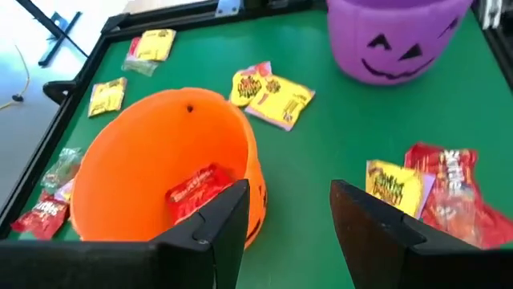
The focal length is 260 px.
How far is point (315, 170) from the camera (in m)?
0.336
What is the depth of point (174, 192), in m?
0.343
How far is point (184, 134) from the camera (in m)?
0.317
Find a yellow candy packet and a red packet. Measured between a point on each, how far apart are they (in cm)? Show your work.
Yellow candy packet: pixel (394, 181), depth ~ 29.6 cm
Red packet: pixel (187, 197), depth ~ 32.4 cm
Offset in the image plane ~ 24.5 cm
Depth offset = 32.4 - 29.6 = 2.8 cm
Total distance = sqrt(offset in the image plane**2 + depth offset**2) = sqrt(24.5**2 + 2.8**2) = 24.7 cm
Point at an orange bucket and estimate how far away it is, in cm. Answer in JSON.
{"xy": [182, 131], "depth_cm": 31.3}
